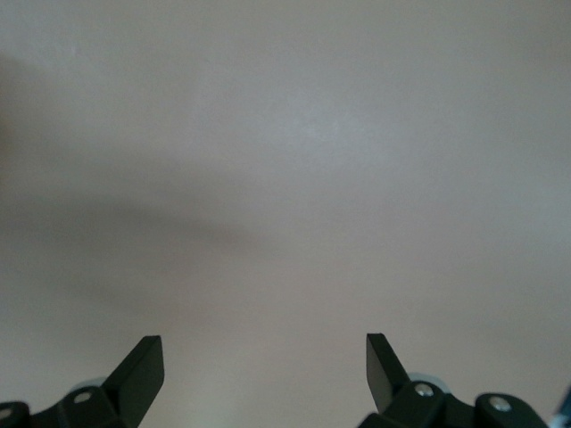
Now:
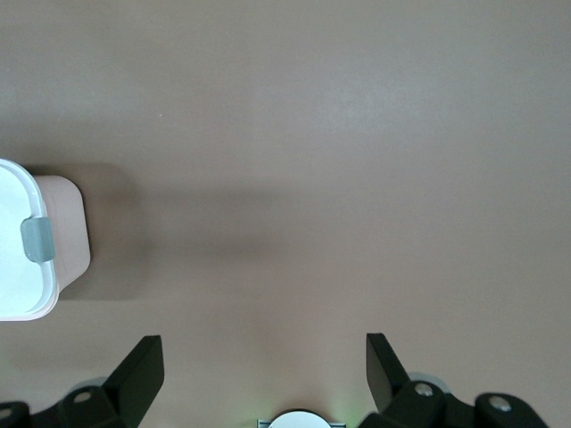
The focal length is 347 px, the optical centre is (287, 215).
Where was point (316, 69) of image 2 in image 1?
[286, 68]
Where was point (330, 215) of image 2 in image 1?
[250, 243]
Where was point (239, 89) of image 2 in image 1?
[186, 57]
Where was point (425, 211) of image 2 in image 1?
[356, 269]
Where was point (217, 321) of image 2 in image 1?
[69, 333]
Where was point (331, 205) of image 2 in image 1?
[255, 232]
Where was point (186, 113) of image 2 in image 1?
[106, 61]
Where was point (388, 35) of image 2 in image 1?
[376, 62]
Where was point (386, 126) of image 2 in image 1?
[344, 162]
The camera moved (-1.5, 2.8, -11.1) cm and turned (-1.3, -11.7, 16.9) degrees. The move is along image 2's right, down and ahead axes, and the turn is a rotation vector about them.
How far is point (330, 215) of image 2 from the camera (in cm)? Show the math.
In image 1: (250, 243)
Lens distortion: small
Corrected for the turn = (250, 243) rotated by (1.3, 11.7, -16.9) degrees = (329, 234)
Parallax in y = 234 - 215 = 19 px
Pixels from centre = 234 - 215 = 19 px
Depth = (focal length · move down - pixels from centre · move ahead) / parallax = (347 · 2.8 - 19 · (-11.1)) / 19 = (971.6 - (-210.9)) / 19 = 1182.5 / 19 = 62.2 cm
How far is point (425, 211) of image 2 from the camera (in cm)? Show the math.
In image 1: (356, 269)
Lens distortion: small
Corrected for the turn = (356, 269) rotated by (1.3, 11.7, -16.9) degrees = (445, 230)
Parallax in x = 445 - 425 = 20 px
Pixels from centre = 445 - 287 = 158 px
Depth = (focal length · move right - pixels from centre · move ahead) / parallax = (347 · (-1.5) - 158 · (-11.1)) / 20 = (-520.5 - (-1753.8)) / 20 = 1233.3 / 20 = 61.7 cm
